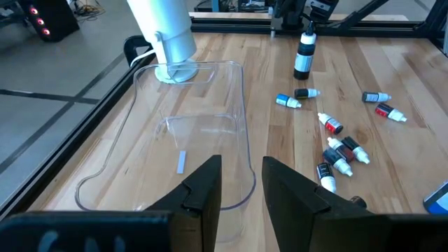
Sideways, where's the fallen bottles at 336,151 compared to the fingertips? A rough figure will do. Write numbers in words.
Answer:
Right sixteen centimetres
